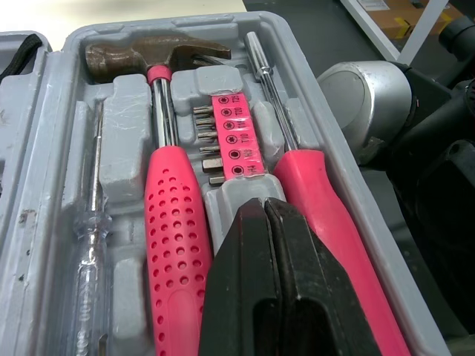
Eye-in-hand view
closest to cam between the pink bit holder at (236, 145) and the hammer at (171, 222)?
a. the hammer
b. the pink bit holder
a
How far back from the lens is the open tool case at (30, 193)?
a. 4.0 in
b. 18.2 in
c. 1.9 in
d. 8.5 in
a
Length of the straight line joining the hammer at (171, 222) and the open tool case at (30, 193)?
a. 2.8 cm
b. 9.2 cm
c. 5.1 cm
c
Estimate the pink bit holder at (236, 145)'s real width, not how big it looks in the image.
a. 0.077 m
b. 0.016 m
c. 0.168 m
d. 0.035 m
b
